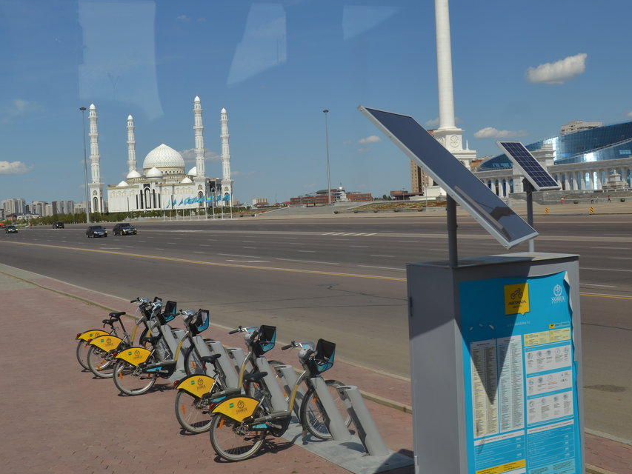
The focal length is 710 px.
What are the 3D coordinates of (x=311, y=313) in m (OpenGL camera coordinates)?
(-0.09, -1.45, -13.53)

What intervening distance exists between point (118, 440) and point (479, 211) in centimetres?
409

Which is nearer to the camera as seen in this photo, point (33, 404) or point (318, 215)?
point (33, 404)

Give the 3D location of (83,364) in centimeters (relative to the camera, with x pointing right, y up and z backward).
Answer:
(-302, -166, -912)

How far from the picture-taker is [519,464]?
4449 mm

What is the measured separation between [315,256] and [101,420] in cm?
2038

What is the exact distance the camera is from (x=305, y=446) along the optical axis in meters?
6.07

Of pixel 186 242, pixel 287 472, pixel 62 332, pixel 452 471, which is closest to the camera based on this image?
pixel 452 471

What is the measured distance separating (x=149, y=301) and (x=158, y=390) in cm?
153

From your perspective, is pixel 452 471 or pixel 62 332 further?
pixel 62 332

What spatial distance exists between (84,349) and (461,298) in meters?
6.68

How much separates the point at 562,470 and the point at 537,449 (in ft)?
0.77

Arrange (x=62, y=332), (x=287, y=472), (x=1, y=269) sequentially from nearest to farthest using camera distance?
1. (x=287, y=472)
2. (x=62, y=332)
3. (x=1, y=269)

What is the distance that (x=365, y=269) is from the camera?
70.2 ft

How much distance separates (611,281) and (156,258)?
743 inches

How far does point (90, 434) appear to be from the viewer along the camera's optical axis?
21.5 ft

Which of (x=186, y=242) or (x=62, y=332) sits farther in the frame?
(x=186, y=242)

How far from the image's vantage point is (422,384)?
4503 mm

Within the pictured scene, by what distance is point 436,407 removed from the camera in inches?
173

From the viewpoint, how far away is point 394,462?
18.5 feet

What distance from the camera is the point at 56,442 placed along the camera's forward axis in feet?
20.7

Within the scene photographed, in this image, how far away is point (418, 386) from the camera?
4554 millimetres

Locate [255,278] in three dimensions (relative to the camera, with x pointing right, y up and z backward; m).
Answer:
(-1.72, -1.18, -20.37)
